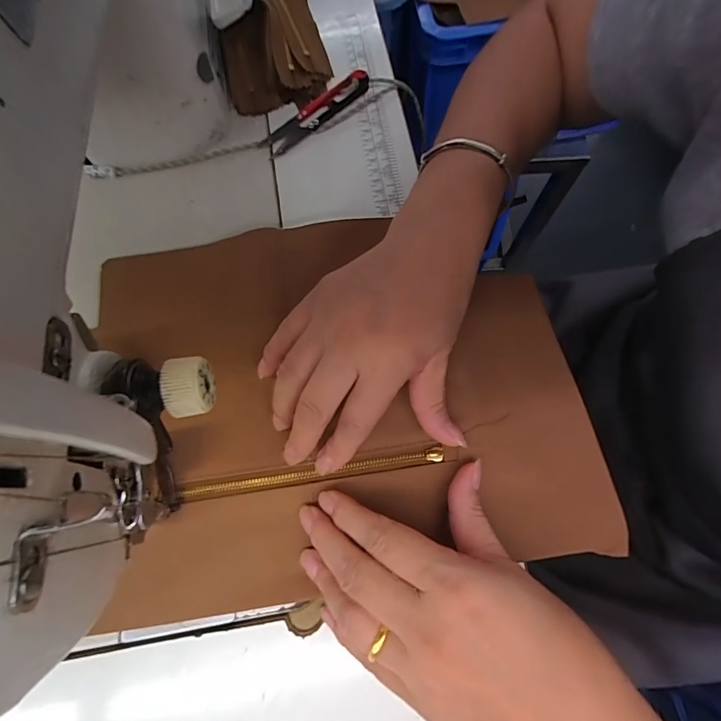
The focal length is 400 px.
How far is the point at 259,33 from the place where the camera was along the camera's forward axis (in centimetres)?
32.7

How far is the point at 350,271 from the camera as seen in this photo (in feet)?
0.75

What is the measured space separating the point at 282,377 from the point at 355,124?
229 mm

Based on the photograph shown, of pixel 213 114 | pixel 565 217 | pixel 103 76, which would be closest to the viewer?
pixel 103 76

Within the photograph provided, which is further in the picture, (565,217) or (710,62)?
(565,217)

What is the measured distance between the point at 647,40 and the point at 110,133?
0.35m

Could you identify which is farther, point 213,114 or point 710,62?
point 213,114

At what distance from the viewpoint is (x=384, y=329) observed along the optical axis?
7.85 inches

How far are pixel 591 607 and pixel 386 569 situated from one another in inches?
9.96

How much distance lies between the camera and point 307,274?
0.28 m

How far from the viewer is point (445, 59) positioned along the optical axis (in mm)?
477

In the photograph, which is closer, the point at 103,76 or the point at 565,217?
the point at 103,76

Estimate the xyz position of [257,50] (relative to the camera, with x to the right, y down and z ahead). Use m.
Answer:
(-0.084, -0.252, 0.326)

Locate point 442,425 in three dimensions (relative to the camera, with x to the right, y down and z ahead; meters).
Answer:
(0.048, 0.038, 0.236)

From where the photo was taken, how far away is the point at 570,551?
8.97 inches

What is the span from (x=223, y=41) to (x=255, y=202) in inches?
5.49

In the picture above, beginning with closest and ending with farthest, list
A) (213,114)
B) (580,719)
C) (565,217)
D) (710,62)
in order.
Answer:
(580,719) → (710,62) → (213,114) → (565,217)

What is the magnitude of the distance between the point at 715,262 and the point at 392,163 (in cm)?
22.0

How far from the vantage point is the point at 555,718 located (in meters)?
0.17

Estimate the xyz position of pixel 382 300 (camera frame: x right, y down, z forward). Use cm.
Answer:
(1.2, -3.1, 20.9)

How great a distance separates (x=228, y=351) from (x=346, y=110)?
21.9 cm

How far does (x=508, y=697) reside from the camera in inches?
6.72

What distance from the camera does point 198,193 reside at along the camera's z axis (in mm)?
308
